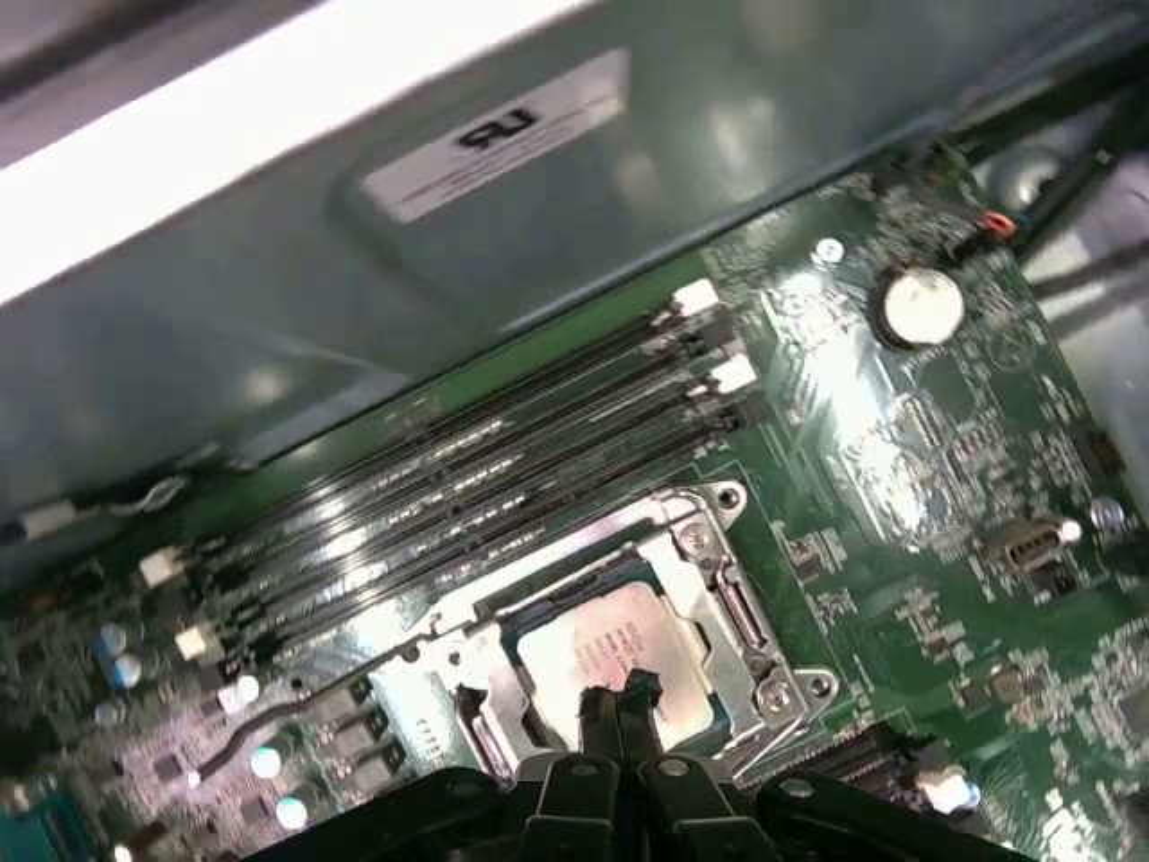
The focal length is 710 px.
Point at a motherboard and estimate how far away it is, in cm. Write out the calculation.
Position in the image: (799, 476)
Edges: (178, 508), (1135, 508)
Size in pixels = 1135 - 178 = 957 px
Physical size ≈ 25.8 cm
Distance from the camera = focal length * physical size / size in pixels = 710 * 25.8 / 957 = 19.1 cm
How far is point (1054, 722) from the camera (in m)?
0.189
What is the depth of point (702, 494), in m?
0.189
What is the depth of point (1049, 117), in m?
0.202
